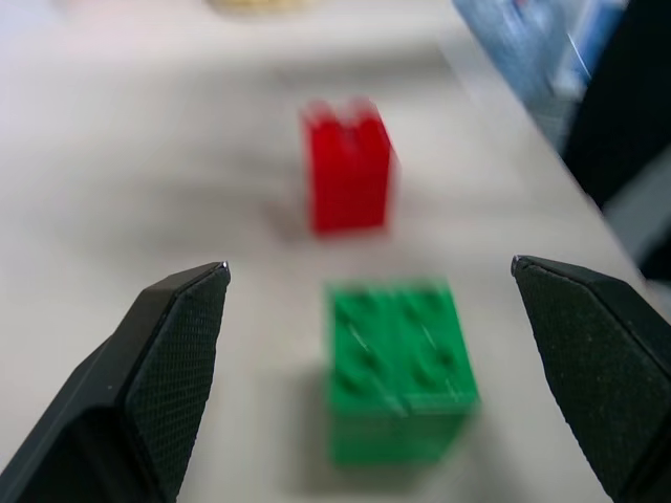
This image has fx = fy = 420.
which farther pixel (441, 313) vs pixel (592, 253): pixel (592, 253)
which farther pixel (623, 408) vs pixel (516, 168): pixel (516, 168)
which farther pixel (474, 399) vs pixel (367, 134): pixel (367, 134)
distance from camera to pixel (421, 476): 4.2 in
line length pixel (367, 134) to pixel (592, 253): 3.9 in
